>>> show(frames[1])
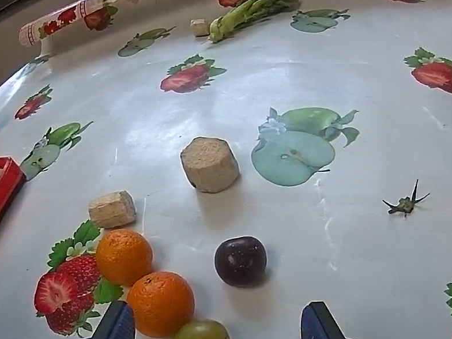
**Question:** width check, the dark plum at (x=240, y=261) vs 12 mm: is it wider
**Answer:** yep

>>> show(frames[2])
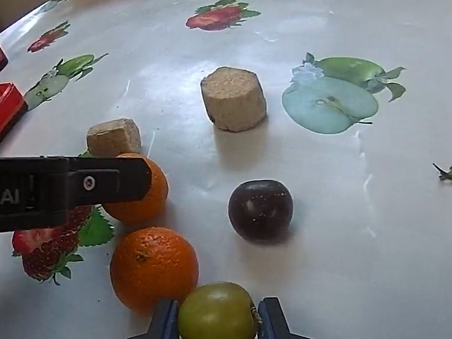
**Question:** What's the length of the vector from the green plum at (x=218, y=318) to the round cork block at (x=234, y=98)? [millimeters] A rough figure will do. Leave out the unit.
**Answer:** 121

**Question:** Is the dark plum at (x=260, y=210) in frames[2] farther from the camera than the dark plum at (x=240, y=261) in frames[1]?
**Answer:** nope

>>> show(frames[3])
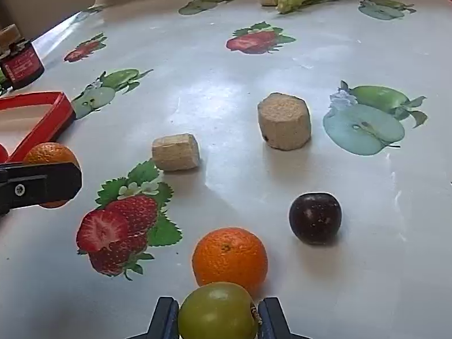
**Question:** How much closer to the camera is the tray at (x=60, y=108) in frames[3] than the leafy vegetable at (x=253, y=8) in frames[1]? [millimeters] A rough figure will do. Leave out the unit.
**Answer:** 122

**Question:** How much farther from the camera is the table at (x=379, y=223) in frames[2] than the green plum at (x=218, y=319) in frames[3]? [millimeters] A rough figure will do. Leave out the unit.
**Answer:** 38

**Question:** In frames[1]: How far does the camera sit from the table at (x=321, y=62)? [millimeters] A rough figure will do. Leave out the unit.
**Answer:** 326

